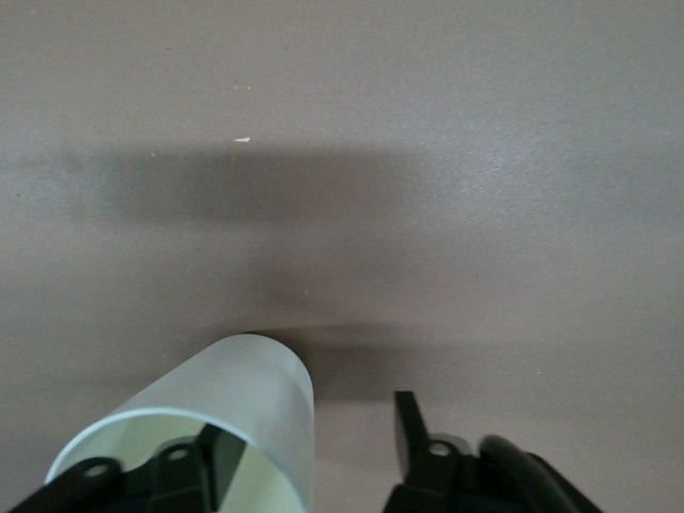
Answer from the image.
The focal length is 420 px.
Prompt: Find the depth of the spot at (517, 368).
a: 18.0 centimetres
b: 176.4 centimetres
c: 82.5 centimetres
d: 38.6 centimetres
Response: a

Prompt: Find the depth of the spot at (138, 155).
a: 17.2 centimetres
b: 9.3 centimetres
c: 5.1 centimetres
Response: a

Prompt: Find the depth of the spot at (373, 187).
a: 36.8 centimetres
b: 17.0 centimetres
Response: b

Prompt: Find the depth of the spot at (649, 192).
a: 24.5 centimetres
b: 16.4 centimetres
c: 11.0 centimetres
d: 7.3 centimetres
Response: b

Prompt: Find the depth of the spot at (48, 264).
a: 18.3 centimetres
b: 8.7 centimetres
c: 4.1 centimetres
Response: a

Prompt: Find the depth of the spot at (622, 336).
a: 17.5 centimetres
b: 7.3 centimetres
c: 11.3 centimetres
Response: a

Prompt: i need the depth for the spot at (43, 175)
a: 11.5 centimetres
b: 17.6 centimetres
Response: b

